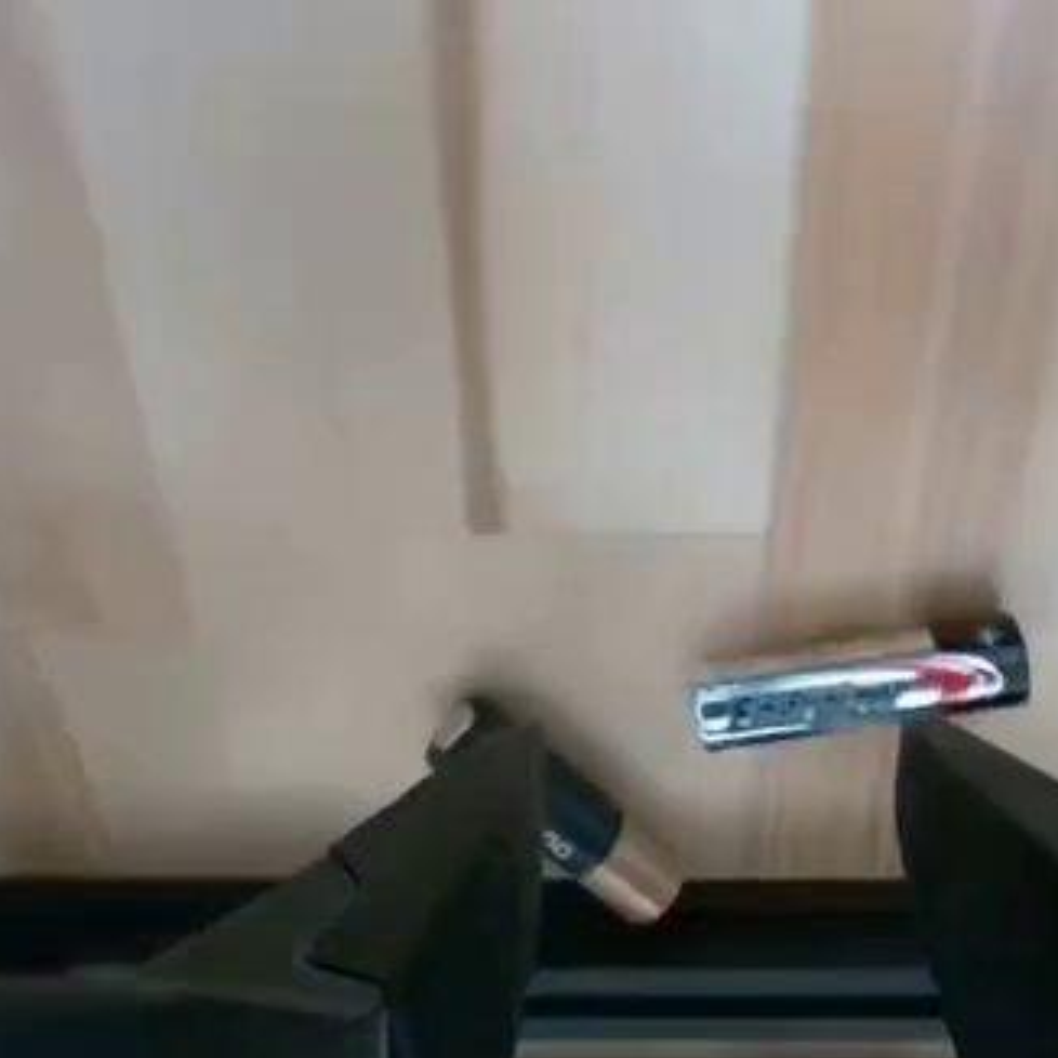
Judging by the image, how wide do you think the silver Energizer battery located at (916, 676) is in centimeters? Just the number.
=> 1.2
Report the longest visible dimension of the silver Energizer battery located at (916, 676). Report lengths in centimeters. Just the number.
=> 5.0
